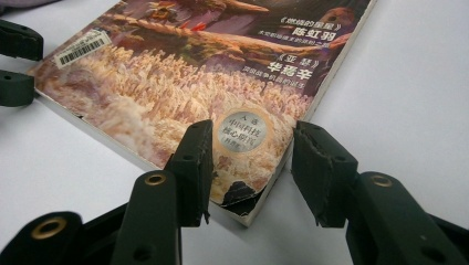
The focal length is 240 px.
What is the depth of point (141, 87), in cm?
14.1
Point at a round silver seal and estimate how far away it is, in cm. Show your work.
Pixel: (243, 127)
Edge pixels: (218, 131), (266, 131)
Size in pixels = 266 - 218 = 48 px
Actual size ≈ 2.2 cm
Distance from the camera = focal length × actual size / size in pixels = 240 × 2.2 / 48 = 11.0 cm
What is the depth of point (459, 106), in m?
0.118
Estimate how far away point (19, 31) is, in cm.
16.0
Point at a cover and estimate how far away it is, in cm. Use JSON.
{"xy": [175, 63], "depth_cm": 14.9}
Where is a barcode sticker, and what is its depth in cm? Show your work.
Pixel: (95, 39)
Edge pixels: (54, 60), (105, 33)
Size in pixels = √((105 - 54)² + (60 - 33)²) = 58 px
Actual size ≈ 3.9 cm
Distance from the camera = focal length × actual size / size in pixels = 240 × 3.9 / 58 = 16.1 cm
